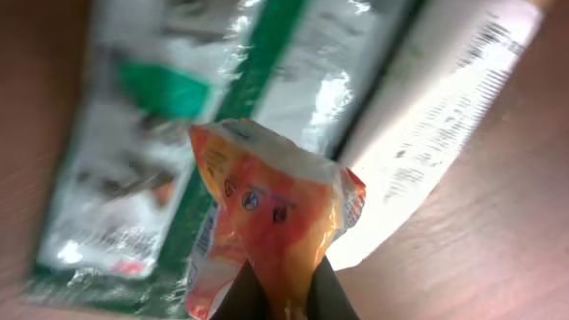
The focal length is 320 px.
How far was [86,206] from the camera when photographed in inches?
6.81

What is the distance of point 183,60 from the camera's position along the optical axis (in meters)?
0.14

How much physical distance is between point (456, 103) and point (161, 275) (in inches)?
7.79

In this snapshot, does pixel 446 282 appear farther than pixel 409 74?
Yes

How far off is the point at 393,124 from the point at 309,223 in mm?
106

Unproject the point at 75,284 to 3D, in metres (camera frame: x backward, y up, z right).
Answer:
(-0.202, -0.080, -0.135)

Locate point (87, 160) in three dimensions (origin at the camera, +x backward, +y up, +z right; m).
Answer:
(-0.163, 0.000, -0.103)

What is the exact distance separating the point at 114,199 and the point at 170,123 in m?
0.06

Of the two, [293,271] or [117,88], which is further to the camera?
[117,88]

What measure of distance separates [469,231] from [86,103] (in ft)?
0.93

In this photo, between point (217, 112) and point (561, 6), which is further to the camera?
point (561, 6)

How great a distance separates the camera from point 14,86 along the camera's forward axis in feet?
0.49

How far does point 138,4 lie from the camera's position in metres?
0.13

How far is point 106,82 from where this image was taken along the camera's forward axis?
0.15 meters

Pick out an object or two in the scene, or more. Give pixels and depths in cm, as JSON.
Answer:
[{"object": "orange packet", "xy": [270, 209], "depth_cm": 7.6}]

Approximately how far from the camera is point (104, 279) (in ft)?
0.65

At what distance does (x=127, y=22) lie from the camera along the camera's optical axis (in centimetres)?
13.5

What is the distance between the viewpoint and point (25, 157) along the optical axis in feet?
0.54
